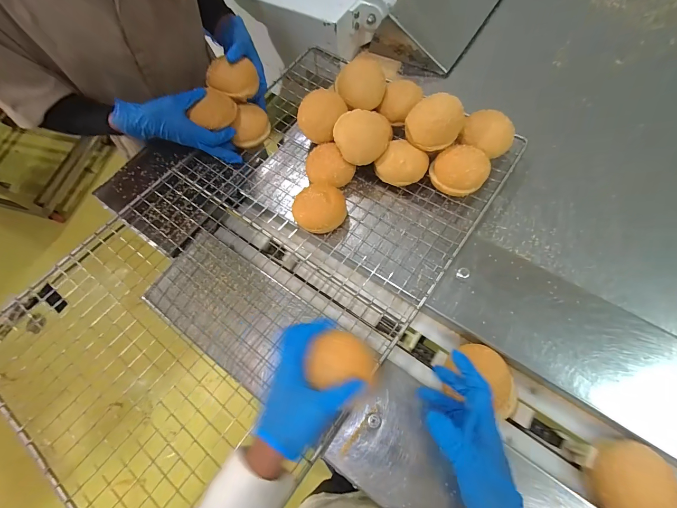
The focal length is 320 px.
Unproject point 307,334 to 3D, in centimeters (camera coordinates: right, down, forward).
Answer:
(-3.6, 9.2, 36.4)

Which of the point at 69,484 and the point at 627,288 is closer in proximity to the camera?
the point at 69,484

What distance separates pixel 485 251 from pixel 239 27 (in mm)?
634

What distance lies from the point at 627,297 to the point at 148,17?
35.77 inches

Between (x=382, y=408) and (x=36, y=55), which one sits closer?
(x=382, y=408)

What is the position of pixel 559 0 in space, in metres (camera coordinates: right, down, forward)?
(0.562, -0.646, 0.808)

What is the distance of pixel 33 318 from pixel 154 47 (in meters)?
0.505

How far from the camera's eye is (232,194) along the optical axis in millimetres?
606

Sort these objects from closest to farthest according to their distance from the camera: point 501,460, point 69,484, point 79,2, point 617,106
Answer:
point 501,460
point 69,484
point 79,2
point 617,106

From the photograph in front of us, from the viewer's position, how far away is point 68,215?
5.952 ft

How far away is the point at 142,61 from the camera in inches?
22.16

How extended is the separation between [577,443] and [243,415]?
0.458 m

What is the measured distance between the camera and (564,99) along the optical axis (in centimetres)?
70.0

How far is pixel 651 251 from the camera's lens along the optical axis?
0.540 m

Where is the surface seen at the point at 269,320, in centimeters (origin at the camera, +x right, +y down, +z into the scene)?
(-11.0, 10.6, 50.3)

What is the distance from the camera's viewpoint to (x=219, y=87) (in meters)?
0.588

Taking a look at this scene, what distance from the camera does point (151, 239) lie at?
22.57 inches

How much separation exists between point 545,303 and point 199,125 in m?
0.638

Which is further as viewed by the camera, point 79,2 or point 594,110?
point 594,110

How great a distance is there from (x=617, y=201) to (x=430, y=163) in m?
0.336

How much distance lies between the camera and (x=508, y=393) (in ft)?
1.468

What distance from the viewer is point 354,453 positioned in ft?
1.388

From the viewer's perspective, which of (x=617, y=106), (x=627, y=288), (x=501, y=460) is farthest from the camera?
(x=617, y=106)
